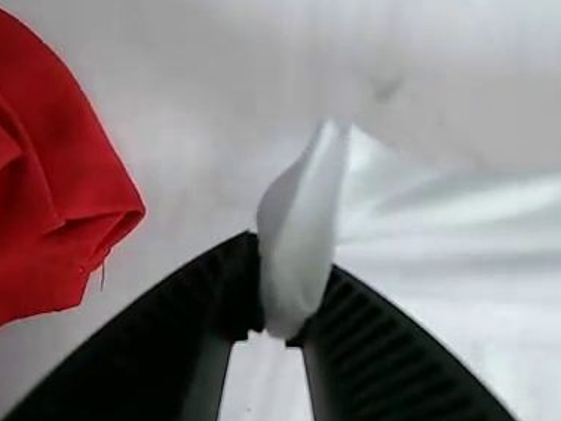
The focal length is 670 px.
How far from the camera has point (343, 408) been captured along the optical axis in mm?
94

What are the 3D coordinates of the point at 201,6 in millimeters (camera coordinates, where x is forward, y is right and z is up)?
(195, -24, 60)

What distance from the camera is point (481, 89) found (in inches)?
7.56

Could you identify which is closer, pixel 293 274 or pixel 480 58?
pixel 293 274

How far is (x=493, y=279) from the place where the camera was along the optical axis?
18.1 centimetres

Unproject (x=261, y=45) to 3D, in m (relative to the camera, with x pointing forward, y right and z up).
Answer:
(0.196, -0.006, 0.049)

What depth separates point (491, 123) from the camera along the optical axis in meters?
0.193

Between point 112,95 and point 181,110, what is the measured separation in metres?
0.022

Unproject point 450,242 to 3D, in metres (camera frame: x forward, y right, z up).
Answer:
(0.176, 0.045, -0.008)

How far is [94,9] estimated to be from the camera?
7.81 inches

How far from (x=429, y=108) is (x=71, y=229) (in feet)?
0.357

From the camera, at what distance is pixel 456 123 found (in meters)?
0.194

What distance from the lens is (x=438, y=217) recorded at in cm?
17.2

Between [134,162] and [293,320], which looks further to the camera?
[134,162]

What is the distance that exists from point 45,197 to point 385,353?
0.386 ft

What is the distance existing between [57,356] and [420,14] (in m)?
0.154

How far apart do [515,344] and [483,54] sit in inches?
3.34

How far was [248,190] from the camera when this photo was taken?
0.667 ft

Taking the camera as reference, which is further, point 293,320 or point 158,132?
point 158,132

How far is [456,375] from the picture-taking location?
9.6cm

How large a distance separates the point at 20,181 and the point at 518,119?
0.143m
